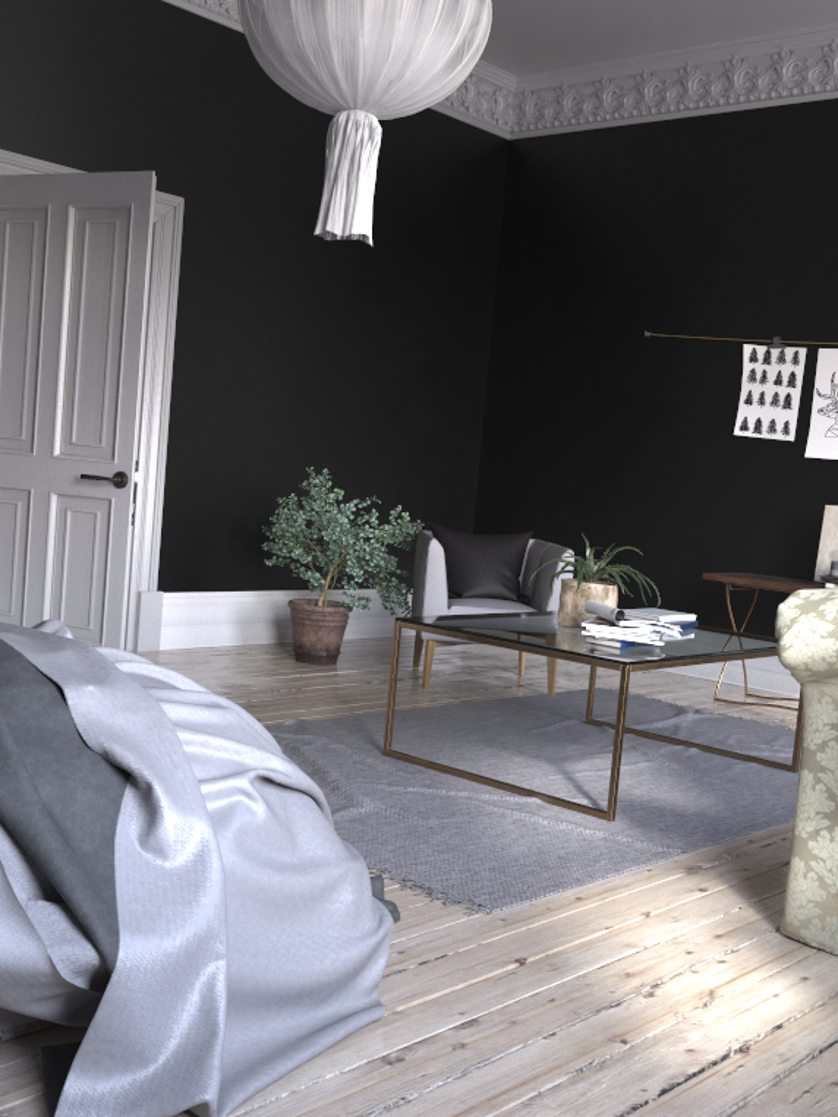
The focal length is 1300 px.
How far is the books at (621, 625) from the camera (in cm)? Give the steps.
Endpoints: (581, 624), (652, 628)
True span ~ 26.9 cm
Span in the image = sqrt((652 - 581)**2 + (628 - 624)**2) = 71 px
Depth = focal length * true span / span in the image = 1300 * 26.9 / 71 = 492.5 cm
